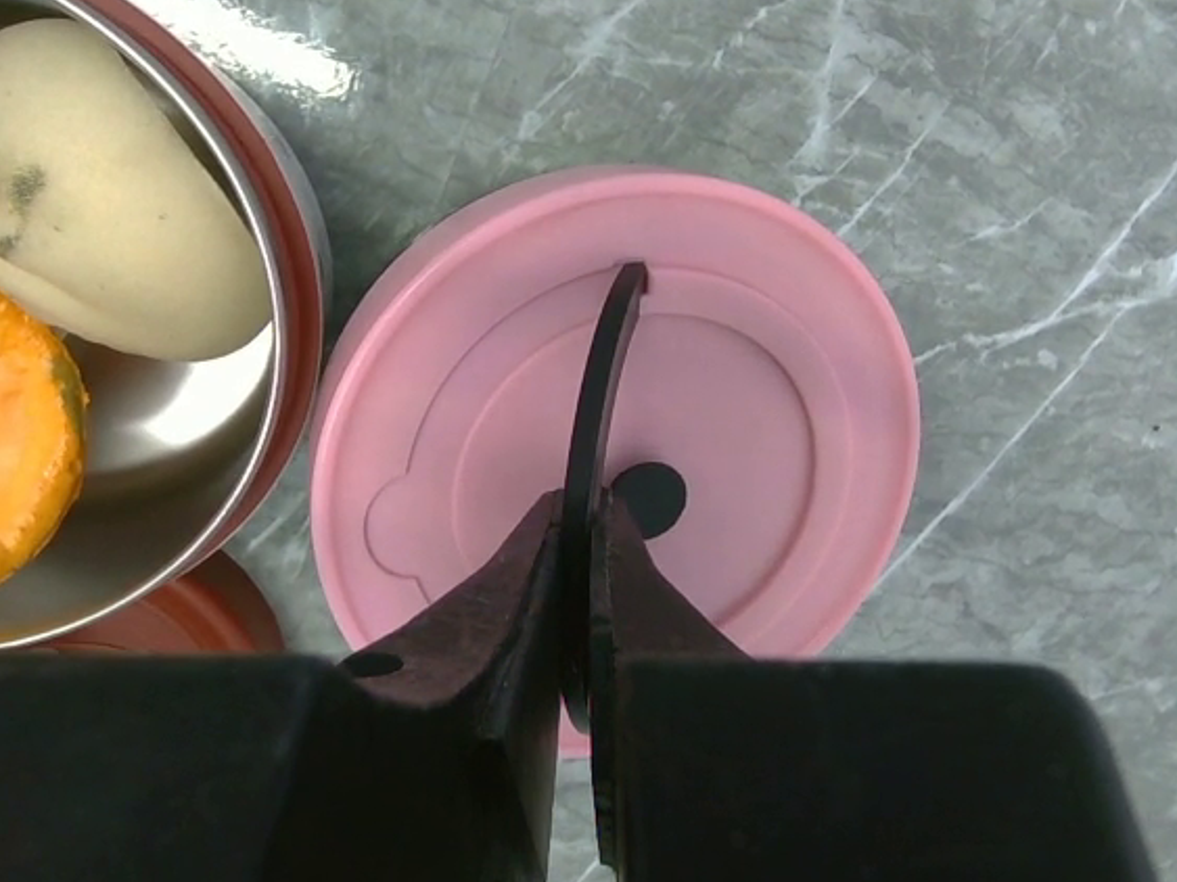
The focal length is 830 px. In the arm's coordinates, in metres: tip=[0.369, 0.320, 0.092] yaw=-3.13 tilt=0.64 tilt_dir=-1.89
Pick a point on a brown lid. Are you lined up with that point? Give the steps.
Brown lid: at (210, 609)
Where the gripper would land if lowered straight down: (522, 398)
Offset right in the picture ≈ -0.083 m
Offset up in the picture ≈ -0.044 m
Picture right, in the arm's axes = (cos(yaw), sin(yaw)) = (cos(-3.13), sin(-3.13)) = (-1.000, -0.012)
Picture up, in the arm's axes = (-sin(yaw), cos(yaw)) = (0.012, -1.000)
Move = offset right × picture right + offset up × picture up = -0.083 × (-1.000, -0.012) + (-0.044) × (0.012, -1.000) = (0.082, 0.045) m
Target = tip + move = (0.369, 0.320) + (0.082, 0.045) = (0.451, 0.365) m
Length of the move = √(0.082² + 0.045²) = 0.094 m
Lined up (within 0.02 m)? 0.094 ≥ 0.02, so no
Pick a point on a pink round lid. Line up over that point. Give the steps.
Pink round lid: at (768, 379)
Where the gripper would land if lowered straight down: (522, 398)
Offset right in the picture ≈ 0.035 m
Offset up in the picture ≈ 0.023 m
Picture right, in the arm's axes = (cos(yaw), sin(yaw)) = (cos(-3.13), sin(-3.13)) = (-1.000, -0.012)
Picture up, in the arm's axes = (-sin(yaw), cos(yaw)) = (0.012, -1.000)
Move = offset right × picture right + offset up × picture up = 0.035 × (-1.000, -0.012) + 0.023 × (0.012, -1.000) = (-0.035, -0.023) m
Target = tip + move = (0.369, 0.320) + (-0.035, -0.023) = (0.334, 0.297) m
Length of the move = √((-0.035)² + (-0.023)²) = 0.042 m
Lined up to begin with (within 0.02 m)? 0.042 ≥ 0.02, so no
